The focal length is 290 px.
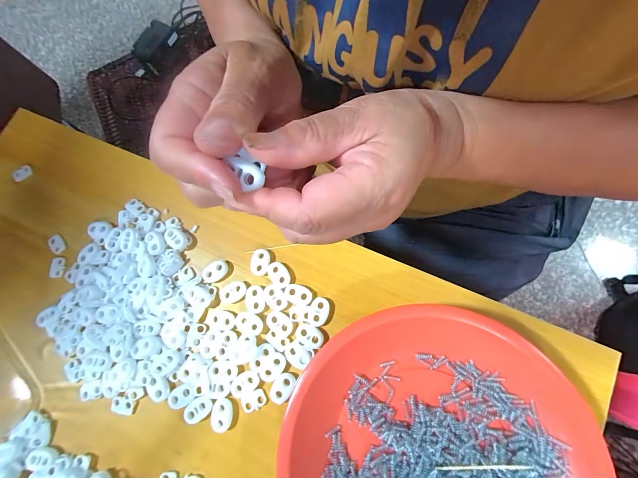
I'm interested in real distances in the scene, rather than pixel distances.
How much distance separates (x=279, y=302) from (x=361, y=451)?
4.72 inches

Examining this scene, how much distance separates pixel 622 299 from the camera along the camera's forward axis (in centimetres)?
68.7

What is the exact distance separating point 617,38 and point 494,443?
0.761 ft

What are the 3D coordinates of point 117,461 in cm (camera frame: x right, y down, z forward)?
(-15.5, 17.1, 22.1)

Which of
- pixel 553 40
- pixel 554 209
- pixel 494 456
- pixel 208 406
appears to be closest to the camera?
pixel 553 40

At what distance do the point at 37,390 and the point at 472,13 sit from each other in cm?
39.7

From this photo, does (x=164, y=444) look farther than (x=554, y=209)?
No

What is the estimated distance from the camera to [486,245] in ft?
0.96

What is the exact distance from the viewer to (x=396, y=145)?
0.13 m

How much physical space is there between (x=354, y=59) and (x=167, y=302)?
0.22 meters

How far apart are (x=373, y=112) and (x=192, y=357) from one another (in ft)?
0.72

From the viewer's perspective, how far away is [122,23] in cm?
108.4

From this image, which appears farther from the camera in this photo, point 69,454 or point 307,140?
point 69,454

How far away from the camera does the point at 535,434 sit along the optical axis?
18.8cm

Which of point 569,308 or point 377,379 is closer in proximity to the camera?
point 377,379

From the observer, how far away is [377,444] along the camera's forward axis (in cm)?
20.2

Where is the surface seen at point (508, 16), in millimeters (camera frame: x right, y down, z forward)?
(81, -95, 123)

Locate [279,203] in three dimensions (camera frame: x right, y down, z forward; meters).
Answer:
(-0.017, -0.015, 0.126)

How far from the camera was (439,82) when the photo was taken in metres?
0.17

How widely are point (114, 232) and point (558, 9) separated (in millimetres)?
325

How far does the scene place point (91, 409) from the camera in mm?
233

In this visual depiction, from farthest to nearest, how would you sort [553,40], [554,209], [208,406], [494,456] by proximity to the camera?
[554,209], [208,406], [494,456], [553,40]

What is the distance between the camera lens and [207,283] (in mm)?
245
